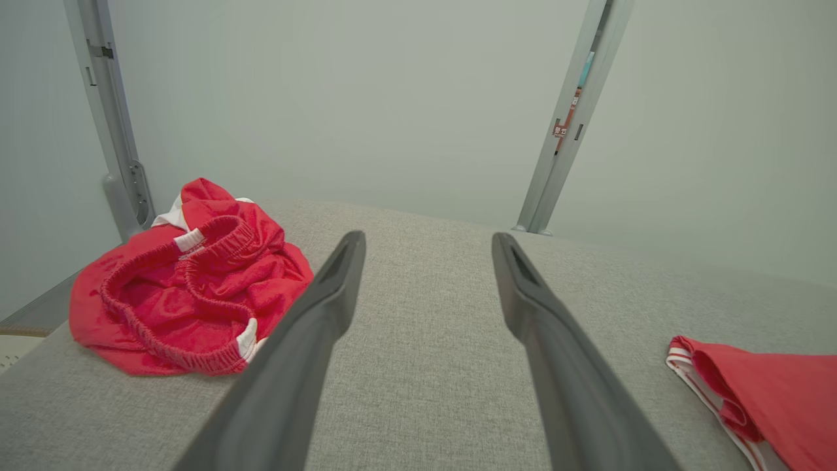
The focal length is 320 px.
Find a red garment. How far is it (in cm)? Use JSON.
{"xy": [181, 299], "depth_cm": 24.9}
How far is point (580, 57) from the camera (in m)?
0.619
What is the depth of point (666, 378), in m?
0.259
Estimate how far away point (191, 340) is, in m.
0.231
